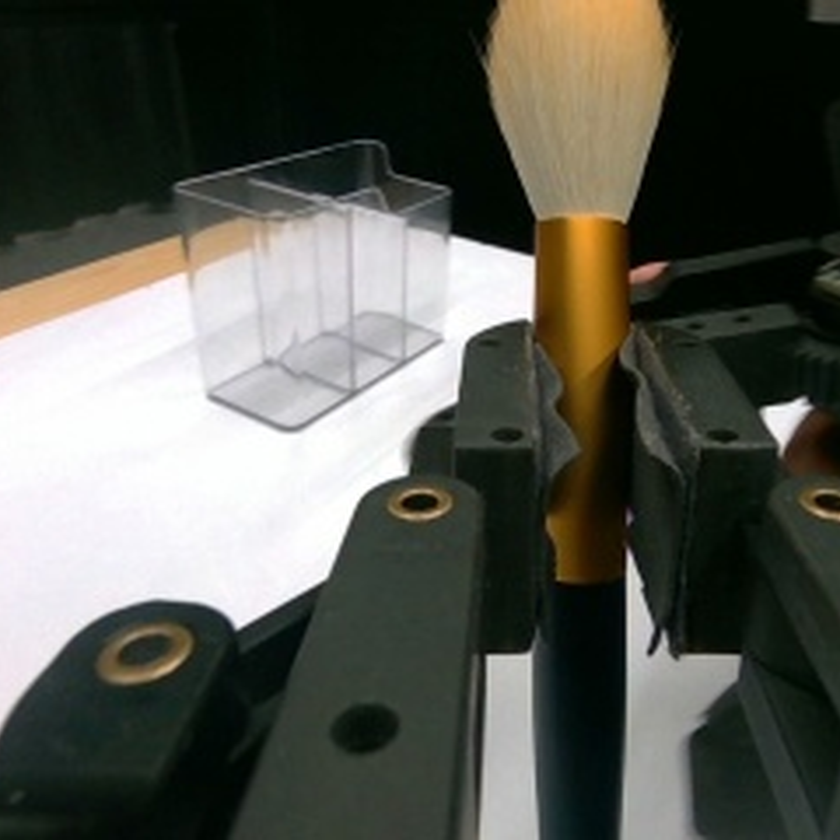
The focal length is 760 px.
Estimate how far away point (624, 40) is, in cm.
9.5
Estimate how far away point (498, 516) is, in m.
0.07
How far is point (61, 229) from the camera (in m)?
2.20
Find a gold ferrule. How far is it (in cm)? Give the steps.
Location: (582, 313)
Edge pixels: (582, 218), (582, 582)
Apparent size = 582 - 218 = 364 px
Actual size ≈ 4.6 cm
Depth = focal length * actual size / apparent size = 760 * 4.6 / 364 = 9.6 cm
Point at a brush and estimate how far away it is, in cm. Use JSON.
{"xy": [575, 50], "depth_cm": 9.3}
